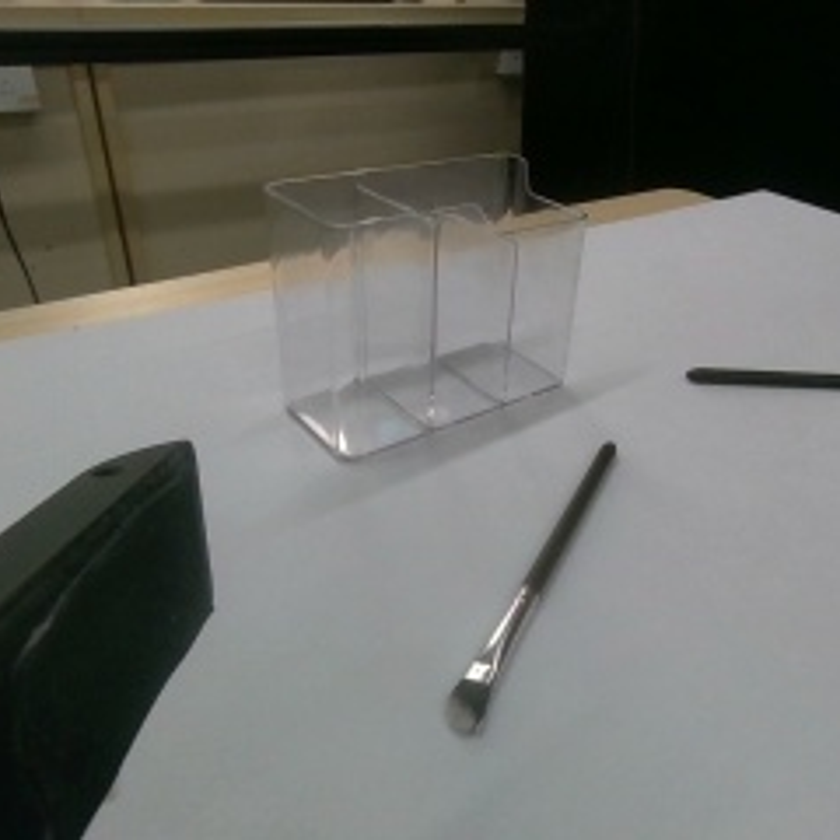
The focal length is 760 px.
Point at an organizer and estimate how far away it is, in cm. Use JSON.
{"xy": [425, 299], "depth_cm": 29.6}
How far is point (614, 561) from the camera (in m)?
0.271
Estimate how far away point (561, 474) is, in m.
0.315
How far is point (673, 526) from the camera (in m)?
0.290
